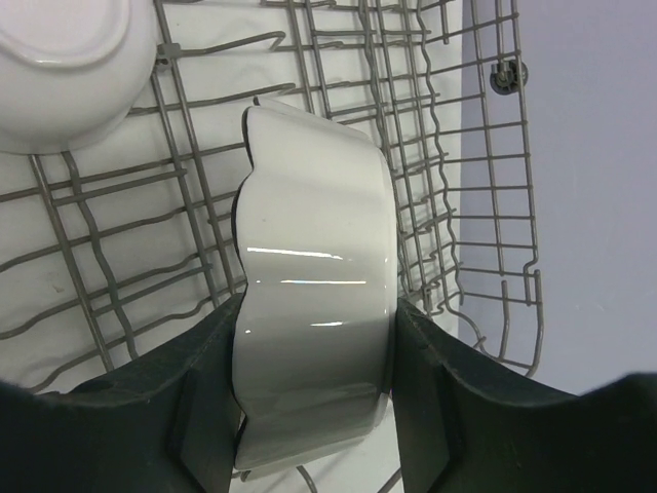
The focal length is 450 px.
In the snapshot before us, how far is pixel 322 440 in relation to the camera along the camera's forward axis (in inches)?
5.20

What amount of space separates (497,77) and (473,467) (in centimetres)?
40.3

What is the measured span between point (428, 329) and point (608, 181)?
0.442m

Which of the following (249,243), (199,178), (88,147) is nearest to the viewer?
(249,243)

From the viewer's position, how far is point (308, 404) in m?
0.124

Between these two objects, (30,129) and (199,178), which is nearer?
(30,129)

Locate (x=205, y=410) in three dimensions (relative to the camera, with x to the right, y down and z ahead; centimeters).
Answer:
(-2.4, 3.2, 8.7)

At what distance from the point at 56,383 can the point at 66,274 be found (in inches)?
2.13

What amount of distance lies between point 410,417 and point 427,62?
39.2 centimetres

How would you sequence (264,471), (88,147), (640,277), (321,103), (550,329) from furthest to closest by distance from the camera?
(550,329) → (640,277) → (321,103) → (88,147) → (264,471)

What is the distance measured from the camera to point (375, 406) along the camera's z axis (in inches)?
5.21

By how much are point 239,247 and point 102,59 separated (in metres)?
0.114

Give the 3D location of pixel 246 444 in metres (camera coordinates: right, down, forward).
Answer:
(-0.022, 0.054, 0.122)

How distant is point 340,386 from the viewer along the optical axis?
0.410 feet

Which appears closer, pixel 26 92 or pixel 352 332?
pixel 352 332

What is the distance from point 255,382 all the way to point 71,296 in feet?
0.505

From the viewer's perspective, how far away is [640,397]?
0.033 m

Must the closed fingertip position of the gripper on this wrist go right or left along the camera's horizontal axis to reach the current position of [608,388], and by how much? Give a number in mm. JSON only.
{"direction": "right", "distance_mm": 28}

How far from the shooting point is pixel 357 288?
4.84 inches

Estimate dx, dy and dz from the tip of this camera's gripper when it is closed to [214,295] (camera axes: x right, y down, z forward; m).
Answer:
(-0.067, 0.012, 0.129)

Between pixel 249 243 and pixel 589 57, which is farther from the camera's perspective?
pixel 589 57

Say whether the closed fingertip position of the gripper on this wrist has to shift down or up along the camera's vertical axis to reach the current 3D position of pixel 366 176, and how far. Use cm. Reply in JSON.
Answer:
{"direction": "up", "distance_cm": 3.9}

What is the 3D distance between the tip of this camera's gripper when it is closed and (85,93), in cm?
12.3

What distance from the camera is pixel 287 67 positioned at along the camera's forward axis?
31.2 centimetres

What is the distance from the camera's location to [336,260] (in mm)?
121

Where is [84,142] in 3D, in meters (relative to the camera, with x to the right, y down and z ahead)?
(-0.118, -0.051, 0.213)

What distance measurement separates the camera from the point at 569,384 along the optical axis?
1.631 feet
